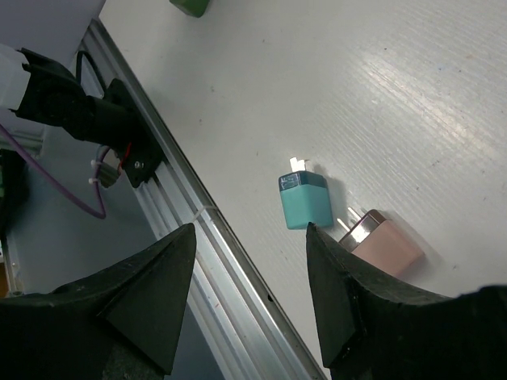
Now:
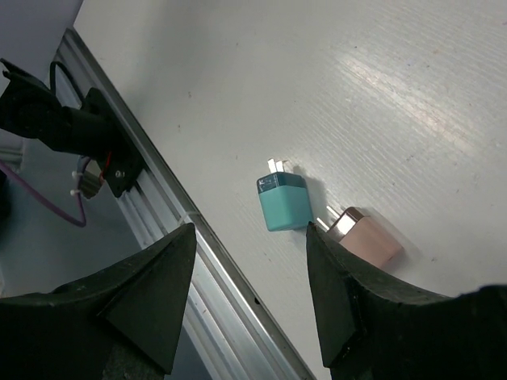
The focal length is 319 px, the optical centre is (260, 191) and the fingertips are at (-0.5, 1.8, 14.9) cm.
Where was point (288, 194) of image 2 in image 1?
[309, 194]
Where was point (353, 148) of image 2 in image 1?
[377, 151]
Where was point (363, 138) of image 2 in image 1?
[388, 141]
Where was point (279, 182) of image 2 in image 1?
[301, 181]
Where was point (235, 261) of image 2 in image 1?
[250, 257]
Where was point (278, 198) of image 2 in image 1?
[299, 196]
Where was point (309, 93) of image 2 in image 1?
[335, 93]
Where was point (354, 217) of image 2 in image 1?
[375, 220]
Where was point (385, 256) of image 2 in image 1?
[406, 260]
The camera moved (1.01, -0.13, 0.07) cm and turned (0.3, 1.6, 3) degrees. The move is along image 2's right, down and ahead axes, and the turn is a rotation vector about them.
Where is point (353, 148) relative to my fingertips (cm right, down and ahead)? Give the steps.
Match in image 1: (377, 151)
Lens distortion: small
Without the rotation = (377, 151) rotated by (-0.3, -1.6, -3) degrees = (365, 147)
Shift in x = 365 − 353 = 12 px
Pixels from centre = 365 − 260 = 105 px
Depth = (focal length × move right − pixels from centre × move ahead) / shift = (319 × 1.01 − 105 × 0.07) / 12 = (322.19 − 7.35) / 12 = 314.84 / 12 = 26.2 cm
Right of the camera = (x − centre x) × depth / focal length = (353 − 260) × 26.2 / 319 = 7.6 cm
Down from the camera = (y − centre y) × depth / focal length = (148 − 191) × 26.2 / 319 = -3.5 cm
From the fingertips = (right, down, depth) − fingertips = (7.6, -3.5, 26.2) − (-0.5, 1.8, 14.9) = (8.1, -5.3, 11.3) cm
Between the fingers? no
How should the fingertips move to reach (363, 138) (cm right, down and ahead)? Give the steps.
Match in image 1: (388, 141)
Lens distortion: small
Without the rotation = (388, 141) rotated by (-0.3, -1.6, -3) degrees = (375, 137)
Shift in x = 375 − 363 = 12 px
Pixels from centre = 375 − 260 = 115 px
Depth = (focal length × move right − pixels from centre × move ahead) / shift = (319 × 1.01 − 115 × 0.07) / 12 = (322.19 − 8.05) / 12 = 314.14 / 12 = 26.2 cm
Right of the camera = (x − centre x) × depth / focal length = (363 − 260) × 26.2 / 319 = 8.5 cm
Down from the camera = (y − centre y) × depth / focal length = (138 − 191) × 26.2 / 319 = -4.4 cm
From the fingertips = (right, down, depth) − fingertips = (8.5, -4.4, 26.2) − (-0.5, 1.8, 14.9) = (9.0, -6.2, 11.3) cm
Between the fingers? no
